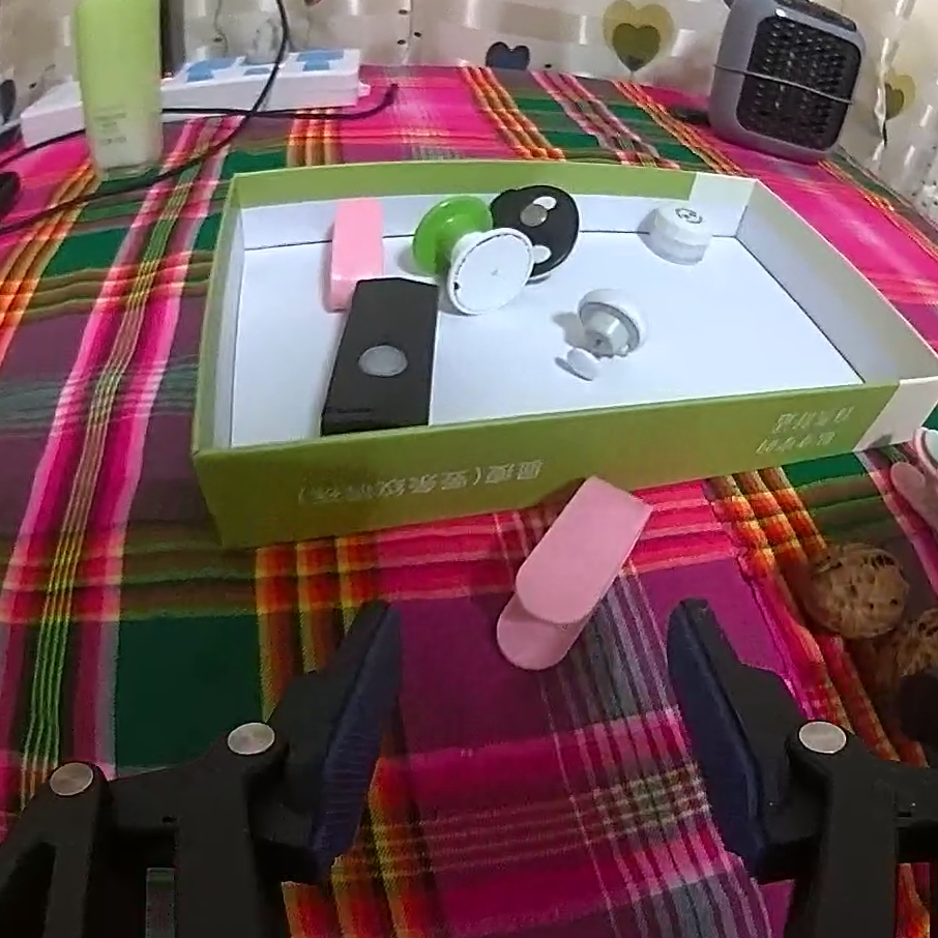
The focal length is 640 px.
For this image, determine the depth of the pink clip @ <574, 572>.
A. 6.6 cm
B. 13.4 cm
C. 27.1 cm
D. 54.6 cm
B
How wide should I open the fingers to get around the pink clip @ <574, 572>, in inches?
0.7 in
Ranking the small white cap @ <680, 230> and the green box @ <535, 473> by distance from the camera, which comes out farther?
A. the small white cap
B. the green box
A
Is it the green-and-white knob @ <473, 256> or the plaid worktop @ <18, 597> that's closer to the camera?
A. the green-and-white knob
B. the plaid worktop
B
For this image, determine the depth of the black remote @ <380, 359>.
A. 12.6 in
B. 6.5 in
B
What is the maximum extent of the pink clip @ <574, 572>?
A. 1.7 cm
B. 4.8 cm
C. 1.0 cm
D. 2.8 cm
B
